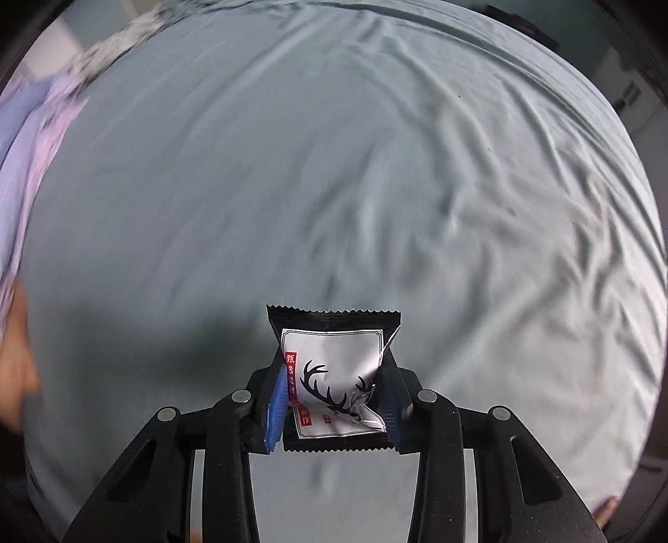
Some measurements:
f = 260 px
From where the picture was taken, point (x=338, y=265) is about 15.2 centimeters away.
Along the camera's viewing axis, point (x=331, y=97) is 16.6 centimeters out.
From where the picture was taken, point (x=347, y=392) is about 9.5 centimeters away.
